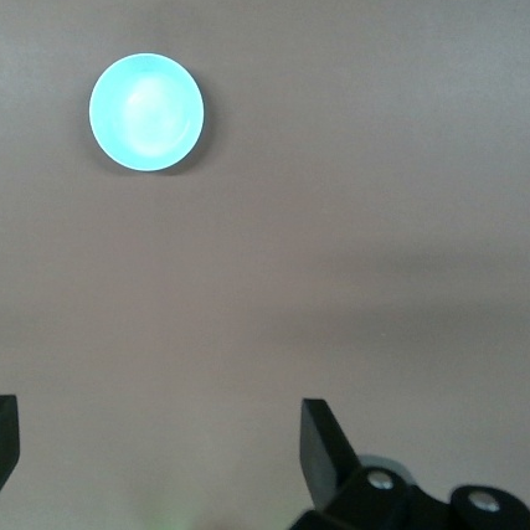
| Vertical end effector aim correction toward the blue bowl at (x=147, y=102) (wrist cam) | up |
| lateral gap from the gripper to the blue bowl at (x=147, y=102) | left: 3.9 cm |
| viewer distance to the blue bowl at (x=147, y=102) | 53.3 cm |
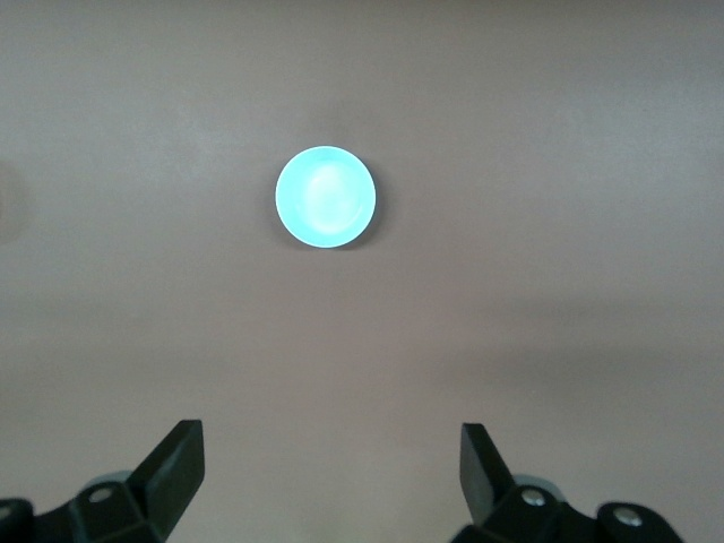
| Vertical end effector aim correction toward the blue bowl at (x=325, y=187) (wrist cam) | up |
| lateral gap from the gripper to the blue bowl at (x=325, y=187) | left: 3.6 cm |
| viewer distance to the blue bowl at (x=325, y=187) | 55.5 cm |
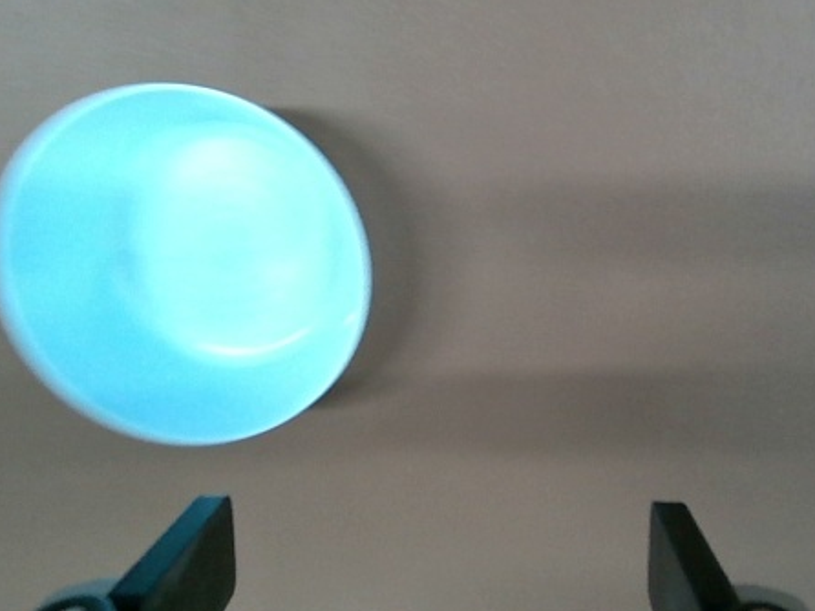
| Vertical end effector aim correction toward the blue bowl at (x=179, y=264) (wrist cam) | up |
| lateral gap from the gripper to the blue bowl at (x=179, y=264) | left: 10.6 cm |
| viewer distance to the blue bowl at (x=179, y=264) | 26.4 cm |
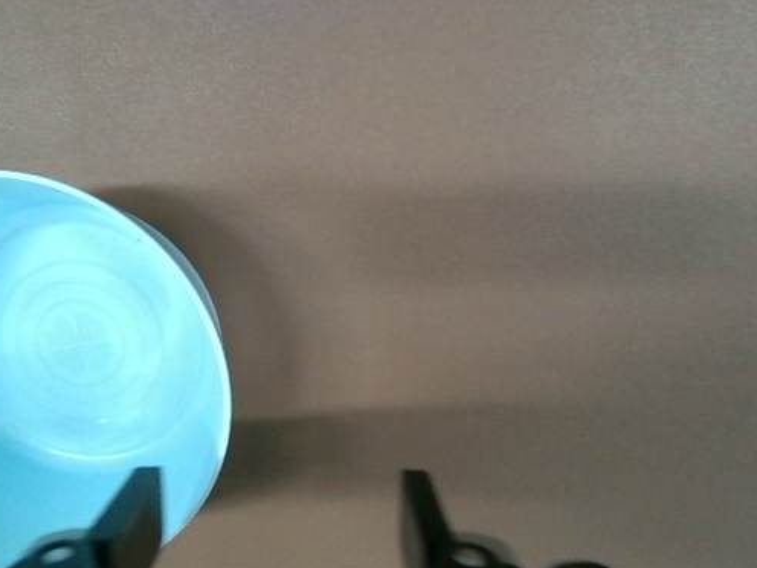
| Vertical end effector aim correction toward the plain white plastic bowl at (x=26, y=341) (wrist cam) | up |
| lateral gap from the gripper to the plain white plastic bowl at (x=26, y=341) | left: 8.7 cm |
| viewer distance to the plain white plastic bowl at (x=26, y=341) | 19.4 cm |
